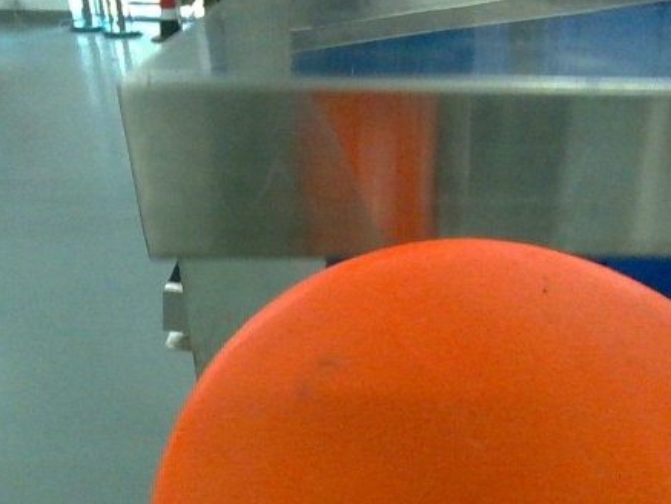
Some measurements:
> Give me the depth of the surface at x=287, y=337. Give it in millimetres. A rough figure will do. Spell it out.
Seventy-two millimetres
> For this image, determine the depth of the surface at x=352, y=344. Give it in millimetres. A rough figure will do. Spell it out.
Sixty-nine millimetres
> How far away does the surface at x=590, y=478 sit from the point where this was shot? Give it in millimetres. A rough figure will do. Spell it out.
Fifty-nine millimetres
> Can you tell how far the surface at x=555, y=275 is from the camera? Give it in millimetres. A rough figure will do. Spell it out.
Seventy-seven millimetres
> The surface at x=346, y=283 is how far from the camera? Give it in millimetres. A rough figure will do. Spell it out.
Seventy-seven millimetres
